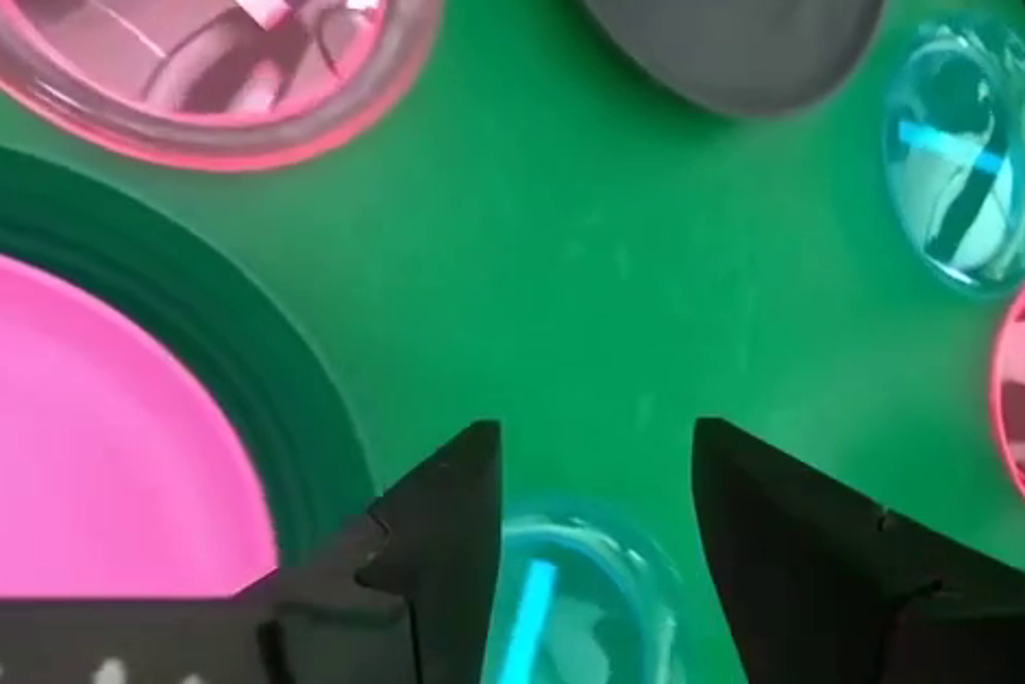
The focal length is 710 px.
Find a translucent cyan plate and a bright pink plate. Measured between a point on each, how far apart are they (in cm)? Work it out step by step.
Translucent cyan plate: pixel (969, 138), depth ≈ 40.0 cm
Bright pink plate: pixel (40, 473), depth ≈ 19.5 cm
Gap in the image plane ≈ 41.7 cm
Depth gap = 40.0 − 19.5 = 20.5 cm
Distance = √(gap in the image plane² + depth gap²) = √(41.7² + 20.5²) = 46.5 cm
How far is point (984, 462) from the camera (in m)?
0.40
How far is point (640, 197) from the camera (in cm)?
30.0
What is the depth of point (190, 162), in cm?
21.7
